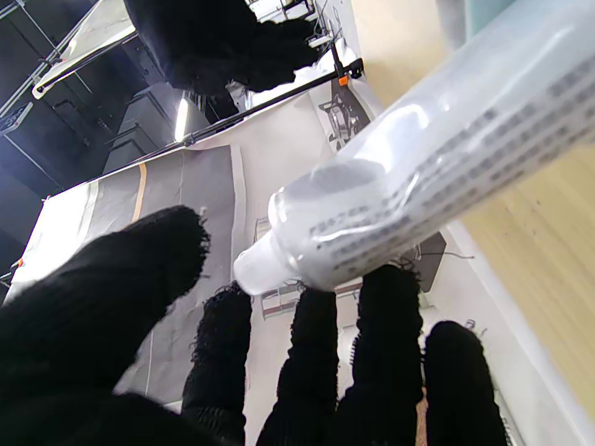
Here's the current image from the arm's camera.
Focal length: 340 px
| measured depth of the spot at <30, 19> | 388.8 cm |
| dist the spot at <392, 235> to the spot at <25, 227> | 430.2 cm |
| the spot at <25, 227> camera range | 333.6 cm |
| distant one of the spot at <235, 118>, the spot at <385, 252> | the spot at <235, 118> |
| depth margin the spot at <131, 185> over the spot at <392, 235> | 105.0 cm |
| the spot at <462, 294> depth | 52.7 cm |
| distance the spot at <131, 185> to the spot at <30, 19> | 439.6 cm |
